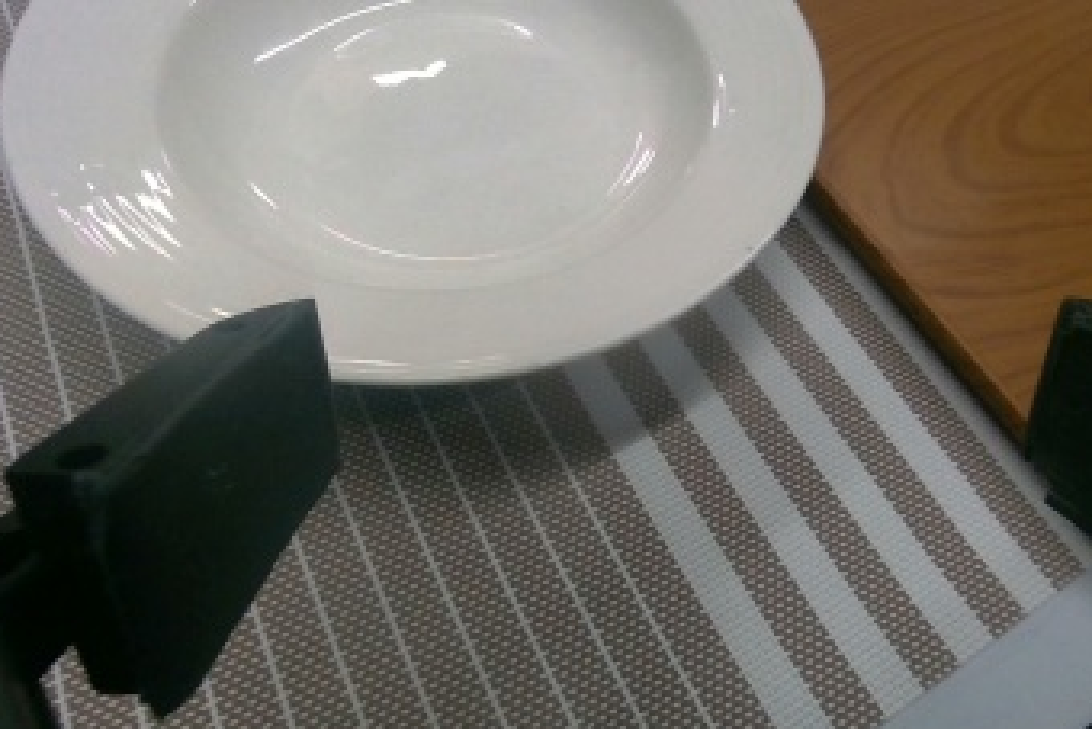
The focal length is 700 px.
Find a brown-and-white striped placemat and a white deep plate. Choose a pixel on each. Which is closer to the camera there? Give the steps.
Brown-and-white striped placemat: at (656, 553), depth ≈ 16.6 cm
White deep plate: at (502, 171), depth ≈ 20.8 cm
Depths: 16.6 < 20.8
Closer to the camera: brown-and-white striped placemat
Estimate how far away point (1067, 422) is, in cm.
8.0
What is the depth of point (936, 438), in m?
0.188
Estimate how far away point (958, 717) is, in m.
0.157
